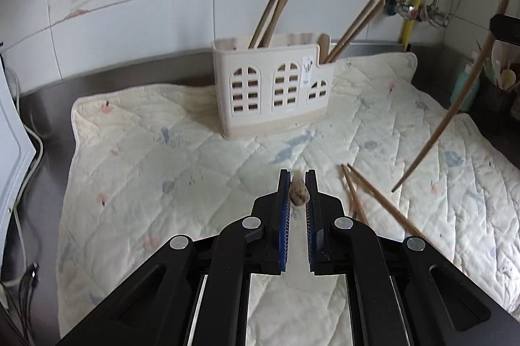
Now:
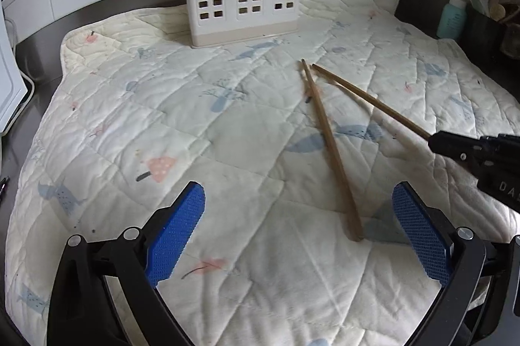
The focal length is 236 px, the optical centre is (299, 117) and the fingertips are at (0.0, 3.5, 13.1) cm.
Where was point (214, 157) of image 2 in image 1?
[285, 283]
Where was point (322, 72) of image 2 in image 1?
[360, 179]
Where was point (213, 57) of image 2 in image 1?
[250, 155]
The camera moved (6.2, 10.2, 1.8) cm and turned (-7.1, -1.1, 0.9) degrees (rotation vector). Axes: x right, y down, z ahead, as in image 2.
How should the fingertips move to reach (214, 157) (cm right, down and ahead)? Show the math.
Match in image 1: (285, 283)
Lens distortion: too large to triangulate
Depth ≈ 18.3 cm
Right of the camera ≈ -6.9 cm
Down from the camera ≈ 3.2 cm
Offset = (right, down, depth) - fingertips = (-6.9, 3.2, 18.3) - (0.0, 3.5, 13.1) = (-6.9, -0.3, 5.2) cm
Between the fingers? no
